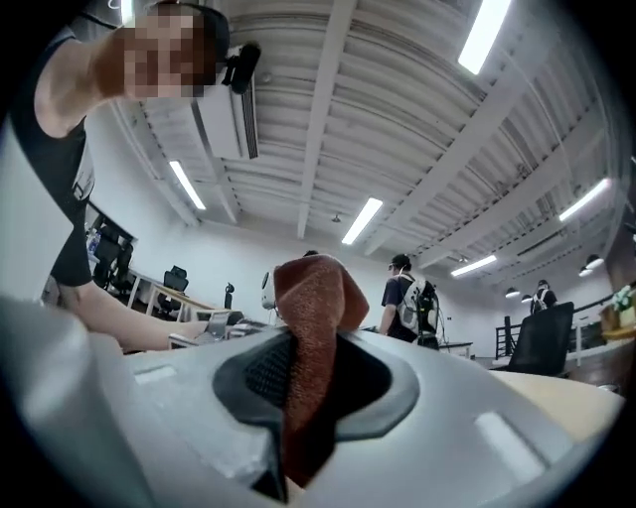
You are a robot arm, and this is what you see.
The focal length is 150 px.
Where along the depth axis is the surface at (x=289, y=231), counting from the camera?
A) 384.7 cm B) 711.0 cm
A) 384.7 cm
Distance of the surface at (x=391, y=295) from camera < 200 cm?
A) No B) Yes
B) Yes
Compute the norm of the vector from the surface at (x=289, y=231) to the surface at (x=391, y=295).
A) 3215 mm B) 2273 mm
A) 3215 mm
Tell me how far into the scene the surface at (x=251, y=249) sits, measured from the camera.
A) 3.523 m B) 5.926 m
A) 3.523 m
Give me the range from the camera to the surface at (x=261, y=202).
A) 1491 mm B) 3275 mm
B) 3275 mm
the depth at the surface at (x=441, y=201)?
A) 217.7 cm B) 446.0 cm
A) 217.7 cm
